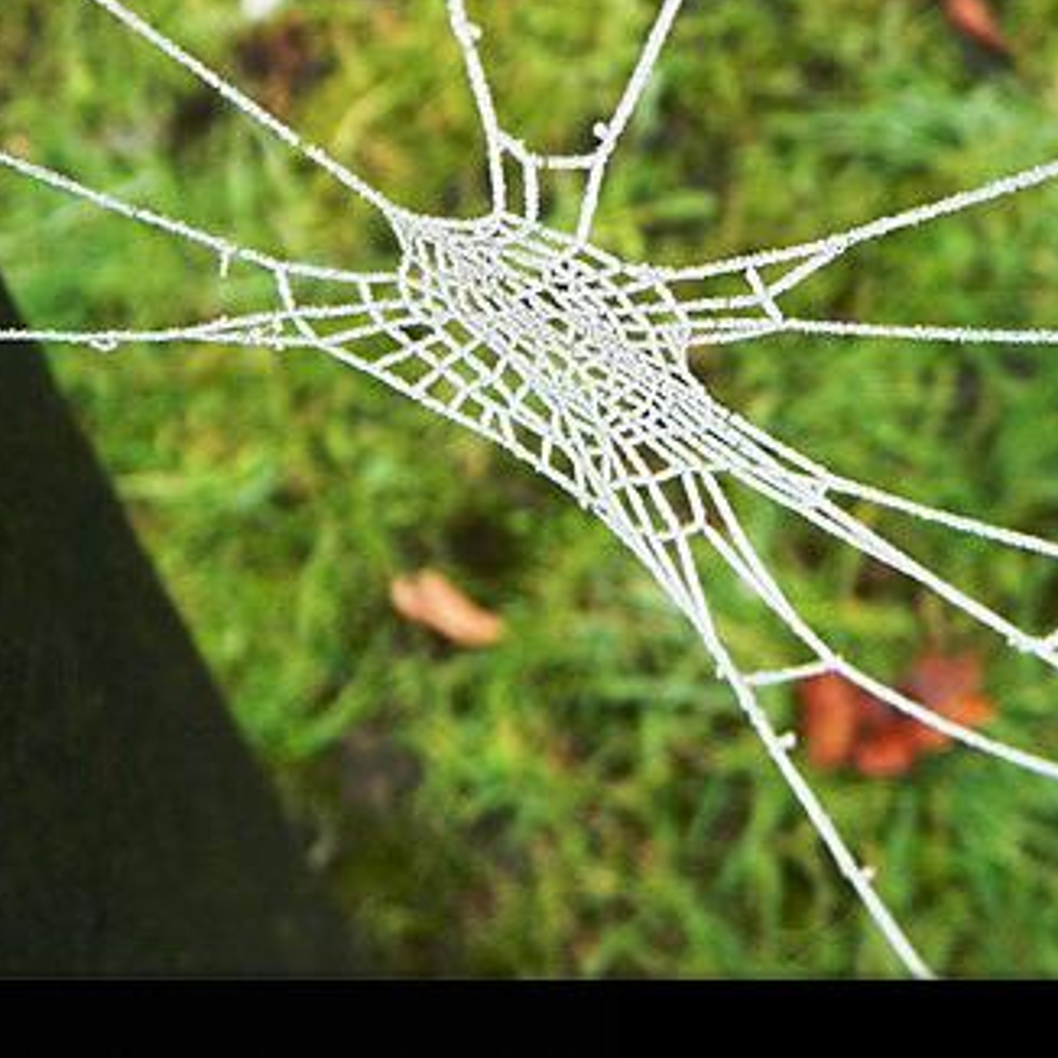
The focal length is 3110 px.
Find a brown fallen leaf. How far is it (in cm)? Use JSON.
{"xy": [884, 725], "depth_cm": 109.9}
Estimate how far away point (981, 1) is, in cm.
122.6
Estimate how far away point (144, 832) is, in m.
0.821
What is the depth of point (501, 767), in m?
1.105
